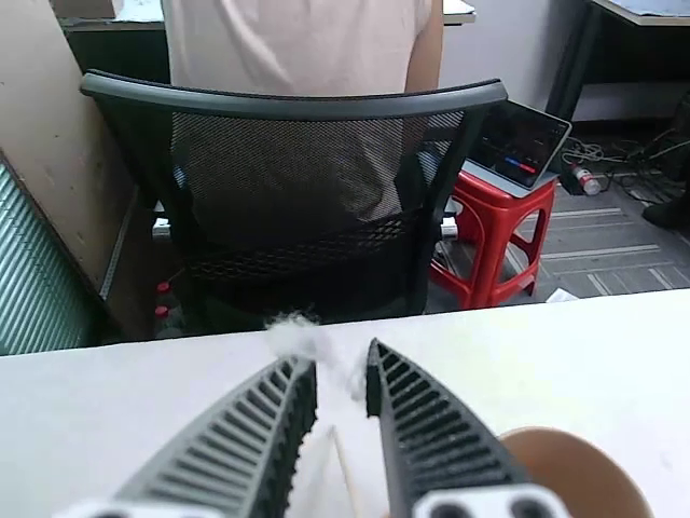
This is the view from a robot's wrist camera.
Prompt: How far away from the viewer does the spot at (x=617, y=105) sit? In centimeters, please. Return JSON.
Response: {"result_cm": 224.6}

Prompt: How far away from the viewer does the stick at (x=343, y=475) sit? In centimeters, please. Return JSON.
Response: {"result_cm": 38.8}

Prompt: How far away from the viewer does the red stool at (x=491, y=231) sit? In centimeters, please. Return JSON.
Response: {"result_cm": 124.3}

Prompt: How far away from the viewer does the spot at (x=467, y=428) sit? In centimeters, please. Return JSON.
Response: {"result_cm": 9.2}

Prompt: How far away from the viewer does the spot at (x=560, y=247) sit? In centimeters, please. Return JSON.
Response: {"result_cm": 172.9}

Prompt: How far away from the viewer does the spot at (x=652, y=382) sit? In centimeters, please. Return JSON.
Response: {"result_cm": 46.0}

